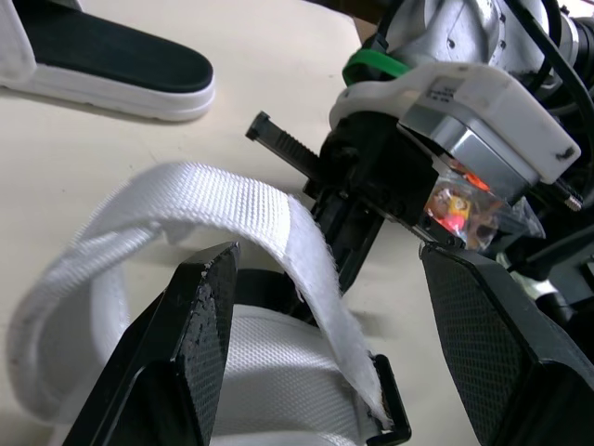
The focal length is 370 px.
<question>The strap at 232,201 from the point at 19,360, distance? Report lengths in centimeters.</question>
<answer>6.1 centimetres</answer>
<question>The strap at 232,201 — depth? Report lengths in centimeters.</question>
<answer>9.7 centimetres</answer>
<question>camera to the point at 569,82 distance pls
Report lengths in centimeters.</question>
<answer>16.8 centimetres</answer>
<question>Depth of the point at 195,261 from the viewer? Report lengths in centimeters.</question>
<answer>8.4 centimetres</answer>
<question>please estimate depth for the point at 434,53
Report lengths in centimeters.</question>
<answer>17.3 centimetres</answer>
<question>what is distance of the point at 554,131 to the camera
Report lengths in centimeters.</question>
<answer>10.7 centimetres</answer>
